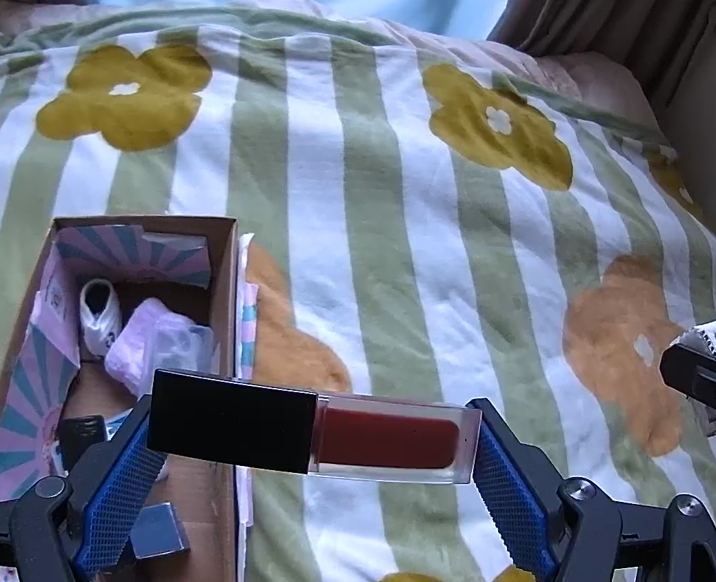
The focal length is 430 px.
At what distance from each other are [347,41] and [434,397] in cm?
59.0

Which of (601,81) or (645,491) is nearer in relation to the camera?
(645,491)

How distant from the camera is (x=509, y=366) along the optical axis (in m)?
0.448

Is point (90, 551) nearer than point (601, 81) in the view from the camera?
Yes

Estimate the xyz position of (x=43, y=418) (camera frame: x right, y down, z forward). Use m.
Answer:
(-0.270, 0.112, 0.284)

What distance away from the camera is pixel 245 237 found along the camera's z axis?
16.40 inches

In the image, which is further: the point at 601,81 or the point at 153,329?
the point at 601,81

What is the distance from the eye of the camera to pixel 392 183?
0.504m

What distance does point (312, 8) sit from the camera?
713 mm

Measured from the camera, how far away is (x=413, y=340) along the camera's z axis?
43.5 cm

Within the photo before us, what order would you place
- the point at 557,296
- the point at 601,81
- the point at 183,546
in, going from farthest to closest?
the point at 601,81
the point at 557,296
the point at 183,546

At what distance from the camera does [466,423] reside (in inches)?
3.84

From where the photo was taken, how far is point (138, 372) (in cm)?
33.3

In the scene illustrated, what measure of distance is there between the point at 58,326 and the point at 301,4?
29.33 inches

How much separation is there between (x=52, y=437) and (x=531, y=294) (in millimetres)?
542

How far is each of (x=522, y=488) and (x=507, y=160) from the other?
0.590 metres

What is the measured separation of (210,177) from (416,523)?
16.69 inches

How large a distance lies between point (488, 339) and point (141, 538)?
0.394m

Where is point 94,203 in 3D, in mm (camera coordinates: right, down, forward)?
(-290, -100, 402)

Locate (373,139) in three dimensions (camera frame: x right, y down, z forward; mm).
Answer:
(23, -197, 530)

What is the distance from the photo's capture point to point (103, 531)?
0.205 feet

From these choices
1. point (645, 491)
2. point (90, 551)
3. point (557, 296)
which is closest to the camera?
point (90, 551)

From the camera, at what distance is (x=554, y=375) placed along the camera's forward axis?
0.450 metres
